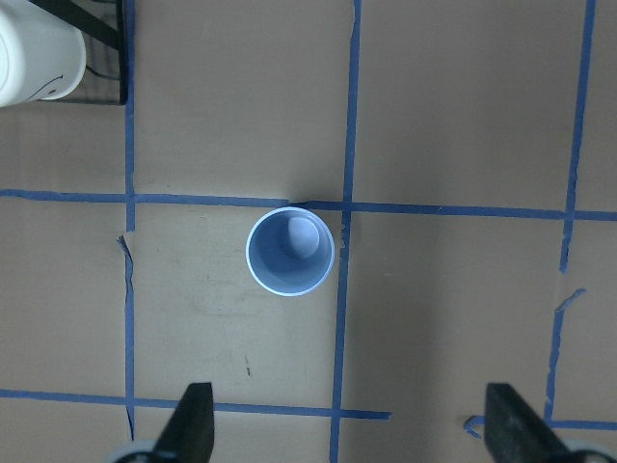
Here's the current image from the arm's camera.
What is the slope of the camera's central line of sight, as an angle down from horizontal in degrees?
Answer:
84°
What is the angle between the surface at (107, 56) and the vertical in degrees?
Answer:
85°
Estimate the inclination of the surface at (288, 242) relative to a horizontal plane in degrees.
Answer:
2°
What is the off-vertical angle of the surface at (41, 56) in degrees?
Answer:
0°
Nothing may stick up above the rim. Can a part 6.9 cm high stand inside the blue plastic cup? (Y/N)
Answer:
Y
